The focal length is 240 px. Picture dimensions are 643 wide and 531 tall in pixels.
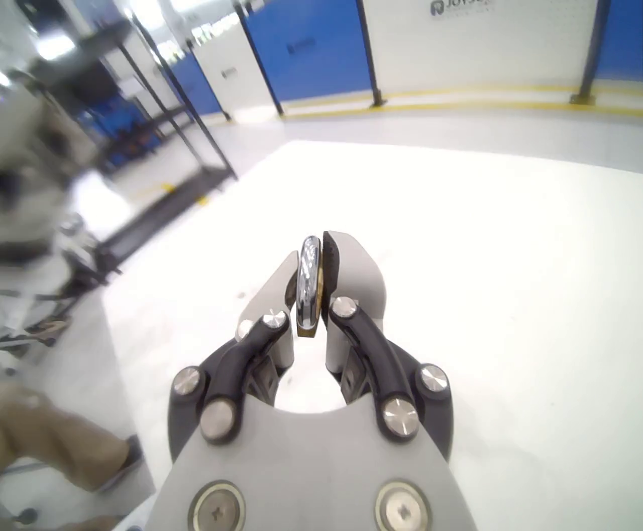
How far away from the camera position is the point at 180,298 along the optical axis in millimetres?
384

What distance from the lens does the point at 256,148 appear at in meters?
2.673

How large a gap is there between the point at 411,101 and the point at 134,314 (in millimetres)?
2375

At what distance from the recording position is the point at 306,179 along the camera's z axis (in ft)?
1.649

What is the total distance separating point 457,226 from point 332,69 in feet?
8.745

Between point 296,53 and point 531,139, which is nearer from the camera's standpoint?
point 531,139

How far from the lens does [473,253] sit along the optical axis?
0.265 m

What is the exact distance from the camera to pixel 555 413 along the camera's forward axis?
0.524 feet

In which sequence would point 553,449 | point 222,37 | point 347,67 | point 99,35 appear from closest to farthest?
point 553,449, point 99,35, point 347,67, point 222,37

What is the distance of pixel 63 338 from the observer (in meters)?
1.703

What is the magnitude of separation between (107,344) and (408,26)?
296.1cm

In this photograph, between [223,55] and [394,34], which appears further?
[223,55]

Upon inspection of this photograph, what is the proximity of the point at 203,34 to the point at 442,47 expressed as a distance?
304.9cm

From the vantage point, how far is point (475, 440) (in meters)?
0.168

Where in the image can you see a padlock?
[308, 286]

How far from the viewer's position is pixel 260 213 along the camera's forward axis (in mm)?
476

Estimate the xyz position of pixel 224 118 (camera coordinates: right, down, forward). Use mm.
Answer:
(-1502, -2265, 3902)

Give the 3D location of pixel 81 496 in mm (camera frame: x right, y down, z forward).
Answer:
(-987, 1007, 871)
